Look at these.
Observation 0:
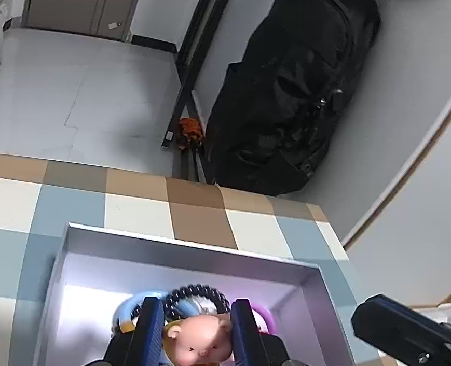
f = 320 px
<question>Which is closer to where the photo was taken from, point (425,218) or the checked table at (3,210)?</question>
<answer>The checked table at (3,210).</answer>
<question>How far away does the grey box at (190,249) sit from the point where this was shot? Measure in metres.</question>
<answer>0.197 meters.</answer>
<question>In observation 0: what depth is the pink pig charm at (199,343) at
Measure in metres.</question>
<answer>0.104 meters.</answer>
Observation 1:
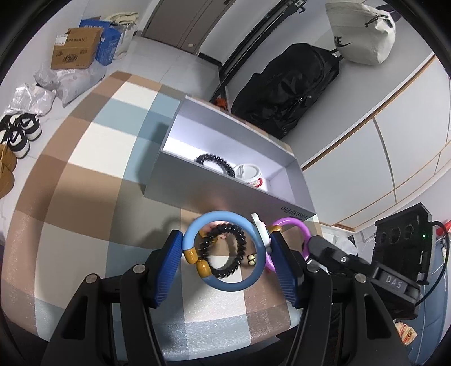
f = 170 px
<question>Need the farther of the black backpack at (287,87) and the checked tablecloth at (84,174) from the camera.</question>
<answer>The black backpack.</answer>
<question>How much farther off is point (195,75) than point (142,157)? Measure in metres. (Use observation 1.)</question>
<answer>1.238 meters.</answer>
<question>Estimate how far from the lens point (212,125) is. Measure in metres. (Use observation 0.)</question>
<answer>0.691 meters.</answer>
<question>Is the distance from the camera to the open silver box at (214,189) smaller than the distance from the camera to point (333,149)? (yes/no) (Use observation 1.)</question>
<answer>Yes.</answer>
